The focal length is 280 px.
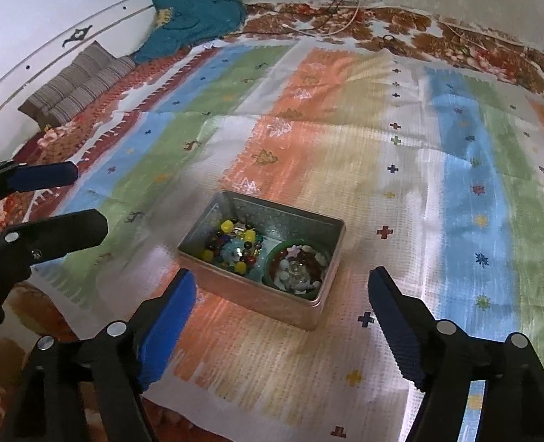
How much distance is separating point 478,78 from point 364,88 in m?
0.387

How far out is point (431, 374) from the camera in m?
0.060

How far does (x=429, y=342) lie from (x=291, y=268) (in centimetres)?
23.3

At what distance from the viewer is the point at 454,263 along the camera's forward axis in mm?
272

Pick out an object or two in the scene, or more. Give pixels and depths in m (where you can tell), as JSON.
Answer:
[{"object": "striped cloth", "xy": [422, 179], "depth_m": 0.345}, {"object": "teal garment", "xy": [193, 9], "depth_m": 0.808}, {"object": "open rectangular metal tin", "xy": [242, 292], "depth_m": 0.246}, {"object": "green bangle", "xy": [272, 254]}]

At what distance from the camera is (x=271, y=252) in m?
0.311

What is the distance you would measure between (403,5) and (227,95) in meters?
0.804

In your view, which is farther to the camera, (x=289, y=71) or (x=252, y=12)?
(x=252, y=12)

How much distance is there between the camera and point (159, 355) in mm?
75

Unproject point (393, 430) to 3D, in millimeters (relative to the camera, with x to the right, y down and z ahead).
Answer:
(100, 183, 169)

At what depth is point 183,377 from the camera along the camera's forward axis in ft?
0.706

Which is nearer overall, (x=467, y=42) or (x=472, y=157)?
(x=472, y=157)

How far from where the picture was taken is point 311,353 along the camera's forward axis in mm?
237

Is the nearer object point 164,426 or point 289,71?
point 164,426

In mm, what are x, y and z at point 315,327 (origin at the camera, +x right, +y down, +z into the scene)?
(41, 104, 251)

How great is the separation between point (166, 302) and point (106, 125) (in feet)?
2.124

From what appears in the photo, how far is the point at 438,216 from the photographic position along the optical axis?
0.315 m

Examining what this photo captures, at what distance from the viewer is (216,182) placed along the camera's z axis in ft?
1.260
